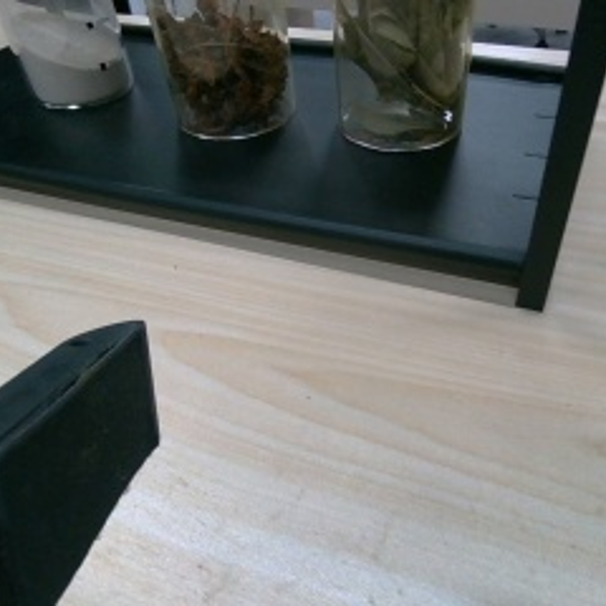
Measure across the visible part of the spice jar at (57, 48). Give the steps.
Physical span: about 5.5 cm
Edges: (18, 59), (119, 33)
Span in the image = sqrt((119 - 18)^2 + (59 - 33)^2) = 104 px
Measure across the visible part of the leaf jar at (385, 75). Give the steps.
Physical span: about 6.1 cm
Edges: (337, 75), (465, 75)
Span in the image = 465 - 337 = 128 px
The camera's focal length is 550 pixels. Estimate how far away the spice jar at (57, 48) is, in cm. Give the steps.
Distance from the camera = focal length * physical span / span in the image = 550 * 5.5 / 104 = 29.1 cm
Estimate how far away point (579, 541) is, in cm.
13.9
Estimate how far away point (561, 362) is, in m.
0.182
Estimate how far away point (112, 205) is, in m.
0.253
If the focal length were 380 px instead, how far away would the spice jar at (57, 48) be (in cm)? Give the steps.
Distance from the camera = focal length * physical span / span in the image = 380 * 5.5 / 104 = 20.1 cm
